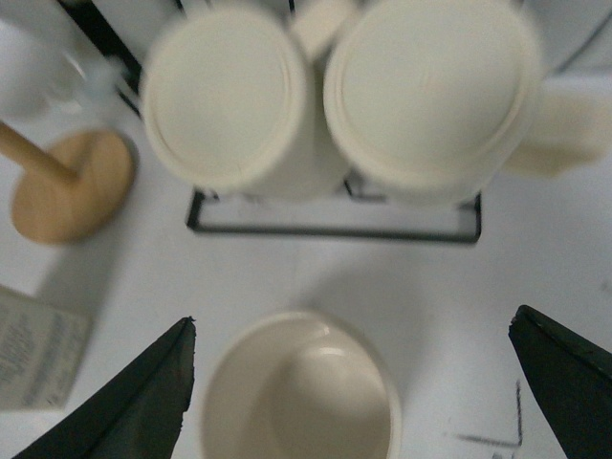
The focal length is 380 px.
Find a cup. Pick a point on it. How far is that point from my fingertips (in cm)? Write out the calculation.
Where the fingertips would meet: at (336, 319), depth: about 10.0 cm
Cup: at (300, 389), depth: about 24.5 cm
Forward = object depth - fingertip depth = 24.5 - 10.0 = 14.5 cm
Right of the fingertips: about -1.1 cm
Down from the fingertips: about 7.8 cm
Distance = sqrt(forward^2 + right^2 + down^2) = sqrt(14.5^2 + (-1.1)^2 + 7.8^2) = 16.5 cm
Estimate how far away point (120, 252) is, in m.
0.329
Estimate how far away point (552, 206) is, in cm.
25.9
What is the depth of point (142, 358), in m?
0.081
